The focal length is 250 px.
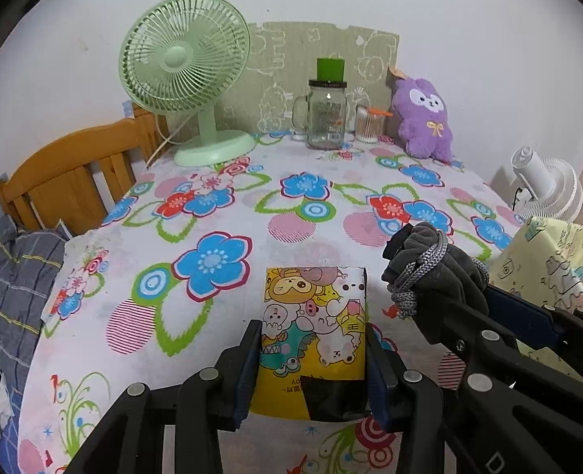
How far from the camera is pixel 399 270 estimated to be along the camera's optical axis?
0.354 ft

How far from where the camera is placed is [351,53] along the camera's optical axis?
18.11 inches

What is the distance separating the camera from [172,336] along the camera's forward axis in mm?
179

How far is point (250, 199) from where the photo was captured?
0.33 meters

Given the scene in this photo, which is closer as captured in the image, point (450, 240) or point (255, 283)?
point (255, 283)

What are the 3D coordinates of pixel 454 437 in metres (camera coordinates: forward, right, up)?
(0.034, 0.036, -0.044)

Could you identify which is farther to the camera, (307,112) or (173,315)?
(307,112)

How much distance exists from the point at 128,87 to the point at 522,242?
54.9 centimetres

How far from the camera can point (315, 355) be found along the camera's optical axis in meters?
0.09

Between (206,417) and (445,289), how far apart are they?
4.11 inches

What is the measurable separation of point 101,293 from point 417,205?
413 millimetres

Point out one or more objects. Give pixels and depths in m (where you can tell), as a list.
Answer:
- yellow cartoon-print packet (314,316): 0.104 m
- flower-print tablecloth (224,205): 0.325 m
- white fan (551,189)
- small cotton-swab jar (367,125): 0.502 m

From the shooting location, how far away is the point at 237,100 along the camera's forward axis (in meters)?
0.53

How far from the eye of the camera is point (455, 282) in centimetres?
9.4

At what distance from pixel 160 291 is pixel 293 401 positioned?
0.614 feet

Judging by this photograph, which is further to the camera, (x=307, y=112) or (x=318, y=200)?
(x=307, y=112)

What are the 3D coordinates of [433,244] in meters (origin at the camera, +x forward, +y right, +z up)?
(0.104, 0.066, -0.002)

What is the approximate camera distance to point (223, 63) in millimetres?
308
